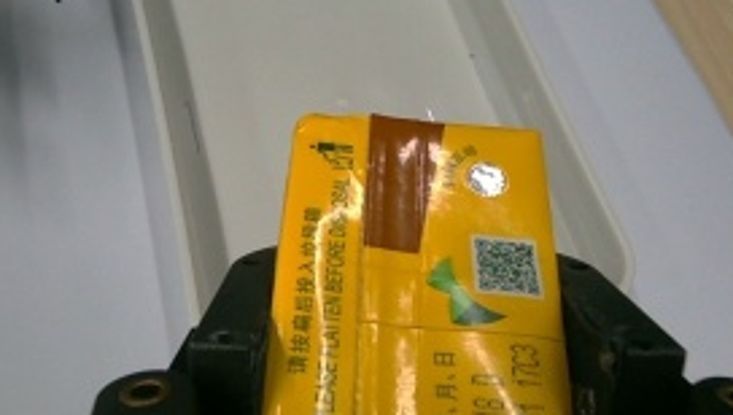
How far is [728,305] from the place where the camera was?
1.042ft

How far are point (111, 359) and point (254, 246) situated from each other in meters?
0.085

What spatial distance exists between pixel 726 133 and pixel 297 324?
0.375 metres

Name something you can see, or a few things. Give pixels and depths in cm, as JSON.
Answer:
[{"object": "yellow packet", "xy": [416, 340], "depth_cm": 8.1}]

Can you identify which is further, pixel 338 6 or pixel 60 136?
pixel 338 6

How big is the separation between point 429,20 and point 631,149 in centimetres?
14.5

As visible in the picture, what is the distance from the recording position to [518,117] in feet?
1.106

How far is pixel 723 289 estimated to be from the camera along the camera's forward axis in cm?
32.2

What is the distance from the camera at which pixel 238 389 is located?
72 mm

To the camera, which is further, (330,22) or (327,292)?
(330,22)

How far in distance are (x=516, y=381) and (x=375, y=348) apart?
0.78 inches

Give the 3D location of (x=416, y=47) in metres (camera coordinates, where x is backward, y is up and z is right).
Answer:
(-0.359, 0.095, 0.030)

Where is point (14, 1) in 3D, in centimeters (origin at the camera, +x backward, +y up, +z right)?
(-34.7, 12.2, -20.8)

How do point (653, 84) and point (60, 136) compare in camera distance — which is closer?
point (60, 136)

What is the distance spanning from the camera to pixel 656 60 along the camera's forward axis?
0.388 meters

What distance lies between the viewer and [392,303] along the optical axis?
84 millimetres

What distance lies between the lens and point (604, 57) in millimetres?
384

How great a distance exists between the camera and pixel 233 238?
294mm
